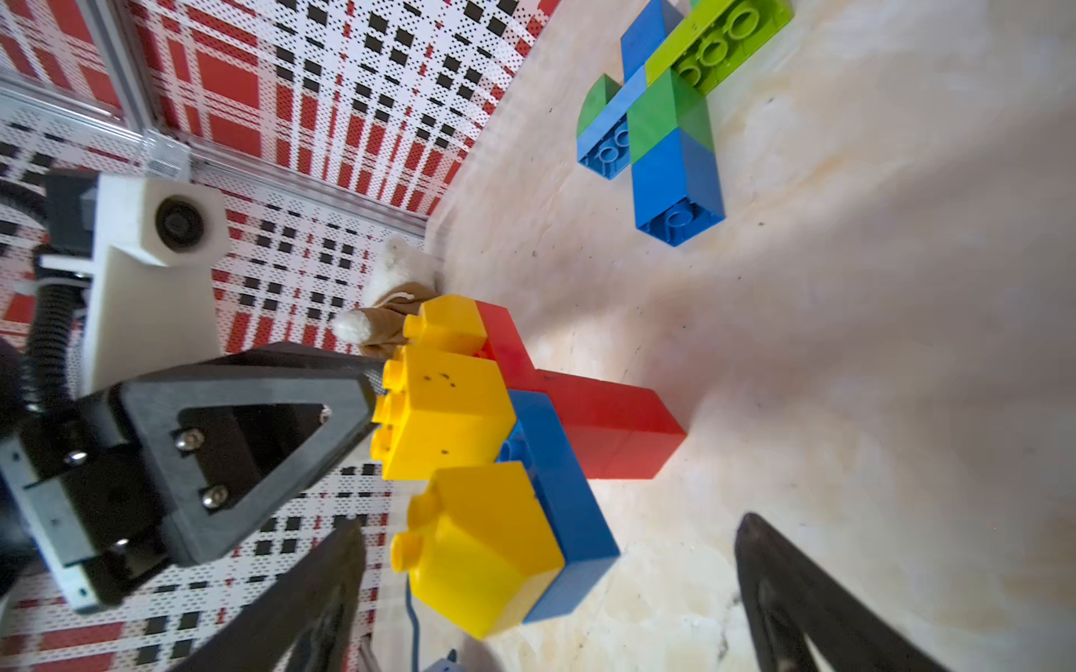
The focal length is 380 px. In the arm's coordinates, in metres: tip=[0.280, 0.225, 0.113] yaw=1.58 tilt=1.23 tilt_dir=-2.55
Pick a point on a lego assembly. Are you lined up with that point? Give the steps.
Lego assembly: pixel (541, 460)
Going straight down, the gripper lands at: (544, 544)
Gap right in the image ≈ -0.018 m
Gap up in the image ≈ 0.022 m
Image right, in the arm's axes = (cos(yaw), sin(yaw)) = (cos(1.58), sin(1.58)) = (-0.009, 1.000)
Image up, in the arm's axes = (-sin(yaw), cos(yaw)) = (-1.000, -0.009)
Move = gap right × image right + gap up × image up = -0.018 × (-0.009, 1.000) + 0.022 × (-1.000, -0.009) = (-0.022, -0.018) m
Goal = tip + move = (0.280, 0.225) + (-0.022, -0.018) = (0.258, 0.207) m
Length of the move = √((-0.022)² + (-0.018)²) = 0.028 m
Lined up (within 0.02 m)? 0.028 ≥ 0.02, so no
